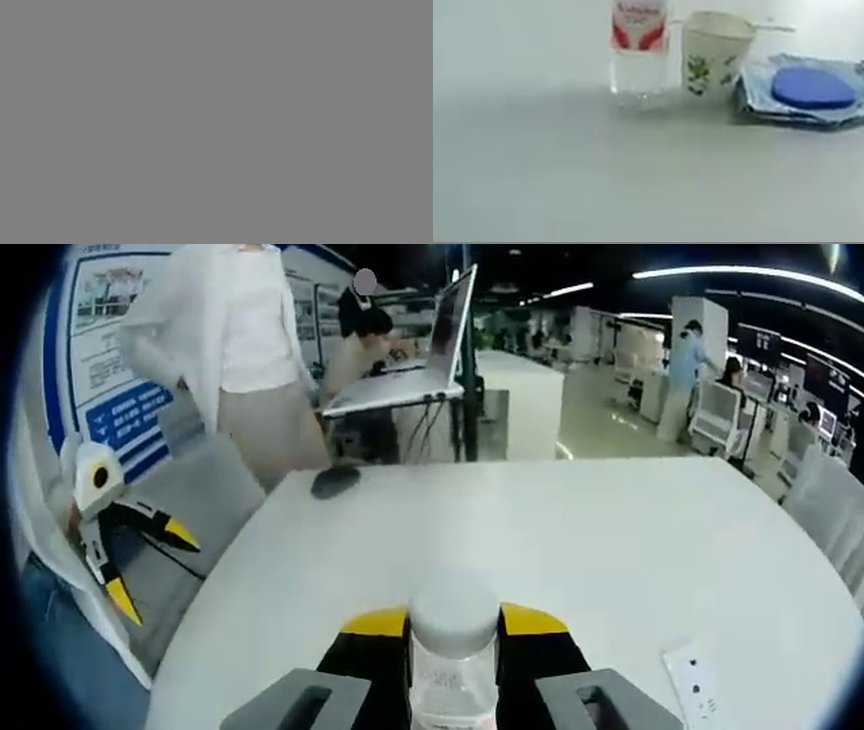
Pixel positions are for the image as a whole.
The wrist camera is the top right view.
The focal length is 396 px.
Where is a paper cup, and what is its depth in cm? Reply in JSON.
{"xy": [717, 53], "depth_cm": 35.2}
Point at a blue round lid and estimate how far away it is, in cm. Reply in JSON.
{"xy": [816, 87], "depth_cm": 40.8}
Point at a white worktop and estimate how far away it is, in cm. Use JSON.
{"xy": [495, 147], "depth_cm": 32.0}
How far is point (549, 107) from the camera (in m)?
0.375
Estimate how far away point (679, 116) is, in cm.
37.4
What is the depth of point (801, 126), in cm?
36.6
